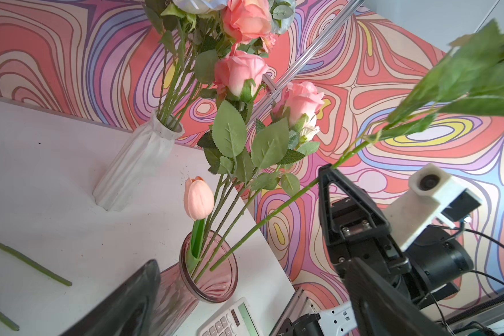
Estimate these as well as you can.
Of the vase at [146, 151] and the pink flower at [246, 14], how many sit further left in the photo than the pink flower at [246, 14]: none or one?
One.

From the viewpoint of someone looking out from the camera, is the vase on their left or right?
Left.

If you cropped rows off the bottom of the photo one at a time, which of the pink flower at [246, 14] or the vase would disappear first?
The vase.

